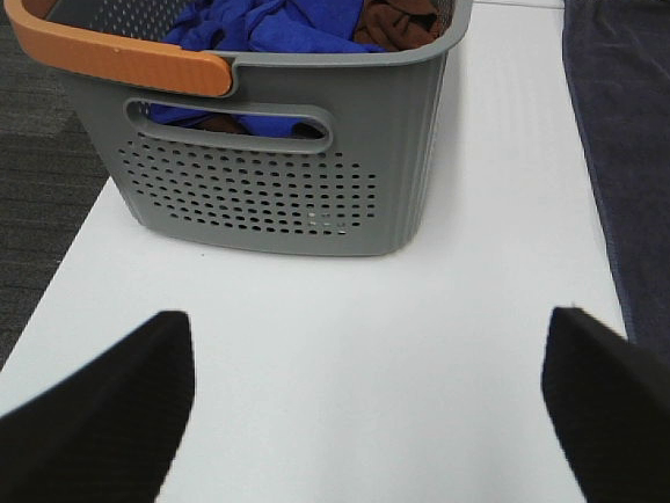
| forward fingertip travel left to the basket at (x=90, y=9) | 32.6 centimeters |
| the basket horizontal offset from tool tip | left 19.0 centimeters |
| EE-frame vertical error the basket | up 5.3 centimeters |
